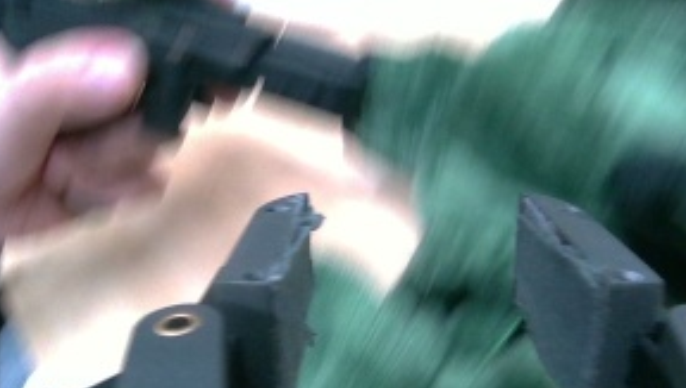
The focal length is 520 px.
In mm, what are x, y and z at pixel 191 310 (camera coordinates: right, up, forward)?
(-21, -17, 74)

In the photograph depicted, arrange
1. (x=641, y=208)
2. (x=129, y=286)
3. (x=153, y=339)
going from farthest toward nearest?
(x=129, y=286)
(x=641, y=208)
(x=153, y=339)

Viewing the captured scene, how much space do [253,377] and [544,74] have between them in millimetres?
148

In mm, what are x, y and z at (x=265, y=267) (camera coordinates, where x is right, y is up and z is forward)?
(-11, -11, 78)

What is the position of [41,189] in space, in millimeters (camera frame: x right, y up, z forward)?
(-123, 2, 218)

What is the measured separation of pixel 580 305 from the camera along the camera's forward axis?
76mm

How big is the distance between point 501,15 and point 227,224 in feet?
0.62

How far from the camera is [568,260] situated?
0.260ft

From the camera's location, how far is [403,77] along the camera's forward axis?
0.663ft

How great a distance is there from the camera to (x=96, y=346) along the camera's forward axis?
0.855ft

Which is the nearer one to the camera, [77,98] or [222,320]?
[222,320]

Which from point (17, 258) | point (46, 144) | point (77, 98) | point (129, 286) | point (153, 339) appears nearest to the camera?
point (153, 339)

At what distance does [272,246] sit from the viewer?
85 mm

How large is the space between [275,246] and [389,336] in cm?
11.3

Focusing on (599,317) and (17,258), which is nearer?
(599,317)

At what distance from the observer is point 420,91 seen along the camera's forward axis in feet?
0.66

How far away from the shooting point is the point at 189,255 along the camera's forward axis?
0.27m

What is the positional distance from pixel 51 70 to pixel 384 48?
0.12 m

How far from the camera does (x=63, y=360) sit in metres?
0.26

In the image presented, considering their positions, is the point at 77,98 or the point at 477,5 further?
the point at 477,5

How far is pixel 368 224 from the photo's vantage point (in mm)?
235

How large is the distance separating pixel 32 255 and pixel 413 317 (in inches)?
10.29

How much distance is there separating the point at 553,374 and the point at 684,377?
0.094 feet
